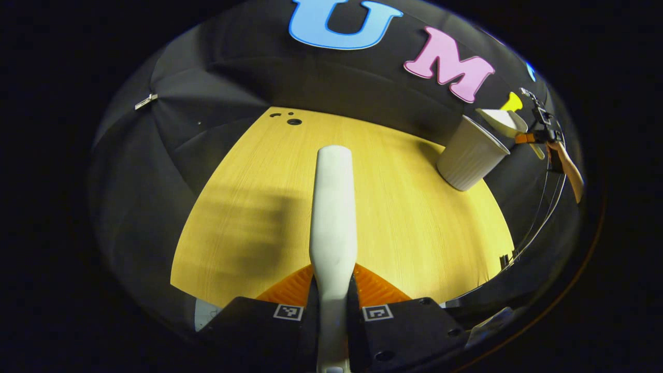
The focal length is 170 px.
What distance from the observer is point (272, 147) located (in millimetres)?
447

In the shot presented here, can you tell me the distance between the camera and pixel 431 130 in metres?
0.666

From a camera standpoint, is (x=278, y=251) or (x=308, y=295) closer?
(x=308, y=295)

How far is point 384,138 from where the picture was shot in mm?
629

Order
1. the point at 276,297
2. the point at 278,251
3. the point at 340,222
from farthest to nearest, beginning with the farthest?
the point at 278,251, the point at 340,222, the point at 276,297

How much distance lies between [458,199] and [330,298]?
60.0 centimetres

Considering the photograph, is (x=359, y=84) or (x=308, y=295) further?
(x=359, y=84)

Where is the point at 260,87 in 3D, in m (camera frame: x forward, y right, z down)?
(0.518, -0.294, -0.479)

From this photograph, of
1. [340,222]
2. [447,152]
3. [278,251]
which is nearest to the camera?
[340,222]

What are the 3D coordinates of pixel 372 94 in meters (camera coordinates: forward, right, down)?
(0.548, 0.164, -0.436)

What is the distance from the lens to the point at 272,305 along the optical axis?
63mm

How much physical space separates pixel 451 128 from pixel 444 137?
7.7 centimetres

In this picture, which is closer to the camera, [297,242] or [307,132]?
[297,242]

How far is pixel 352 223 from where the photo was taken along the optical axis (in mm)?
117

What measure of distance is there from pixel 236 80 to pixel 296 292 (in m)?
0.762

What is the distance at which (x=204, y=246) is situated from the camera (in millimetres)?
220

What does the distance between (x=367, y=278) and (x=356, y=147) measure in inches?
19.13

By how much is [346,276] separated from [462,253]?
0.435 meters

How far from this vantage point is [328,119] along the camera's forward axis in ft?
2.091

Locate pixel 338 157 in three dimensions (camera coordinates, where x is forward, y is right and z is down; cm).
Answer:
(14.6, 0.6, -3.3)

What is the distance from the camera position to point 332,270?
0.097 meters

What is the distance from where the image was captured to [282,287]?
0.092 meters

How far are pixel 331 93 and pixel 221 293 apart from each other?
2.499 feet
